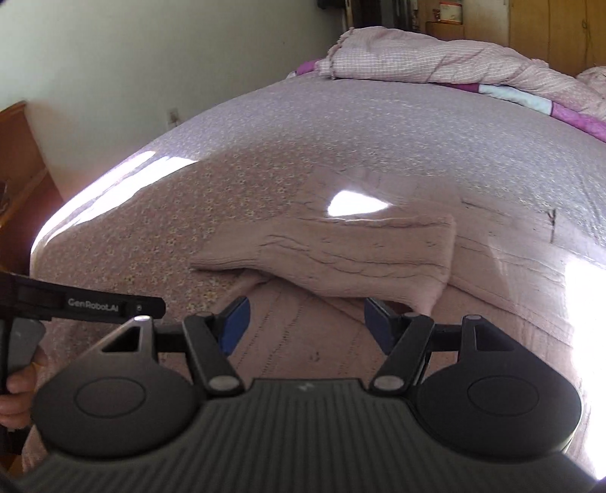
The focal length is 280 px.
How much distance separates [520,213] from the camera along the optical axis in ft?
0.904

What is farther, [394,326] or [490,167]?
[490,167]

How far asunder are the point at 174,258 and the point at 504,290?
32.6 cm

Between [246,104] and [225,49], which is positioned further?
[225,49]

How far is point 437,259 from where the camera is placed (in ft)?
0.705

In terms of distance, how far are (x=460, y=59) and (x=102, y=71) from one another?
1763 millimetres

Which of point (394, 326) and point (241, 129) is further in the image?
point (241, 129)

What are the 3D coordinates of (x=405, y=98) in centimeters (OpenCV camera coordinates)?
(25.3, -35.7, 64.0)

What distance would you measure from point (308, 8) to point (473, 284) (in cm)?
301.8

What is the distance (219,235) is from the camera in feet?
0.970

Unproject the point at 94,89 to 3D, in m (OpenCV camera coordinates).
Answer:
(-1.213, -0.831, 1.092)

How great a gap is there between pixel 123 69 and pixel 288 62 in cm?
153.4

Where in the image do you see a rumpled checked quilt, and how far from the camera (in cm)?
(436, 60), 72.1 cm

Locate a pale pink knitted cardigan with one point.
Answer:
(378,269)

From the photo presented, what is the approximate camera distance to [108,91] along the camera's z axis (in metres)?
1.176

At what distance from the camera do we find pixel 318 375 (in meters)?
0.175

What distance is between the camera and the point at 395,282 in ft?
0.665

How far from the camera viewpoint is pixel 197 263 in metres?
0.262

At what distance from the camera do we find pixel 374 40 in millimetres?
894
